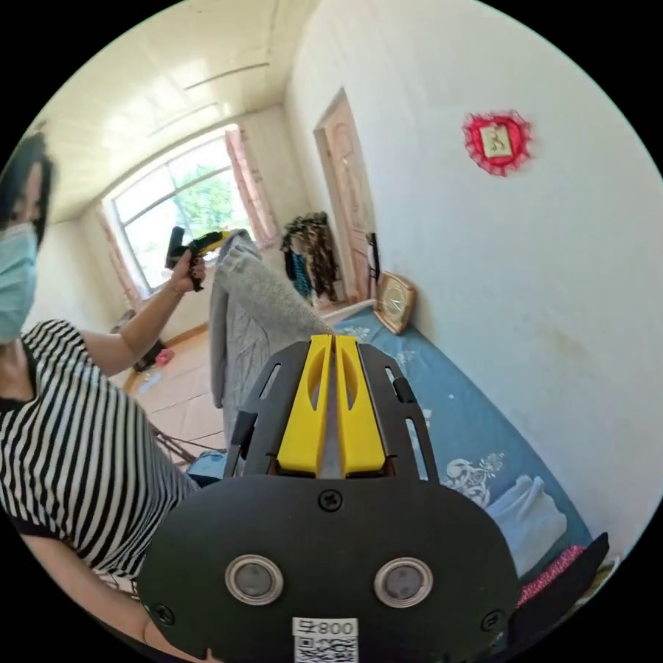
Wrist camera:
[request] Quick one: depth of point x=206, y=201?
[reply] Approximately 2.37 m.
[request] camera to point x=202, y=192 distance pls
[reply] Approximately 2.29 m.
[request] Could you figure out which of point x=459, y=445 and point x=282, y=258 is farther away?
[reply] Point x=282, y=258.
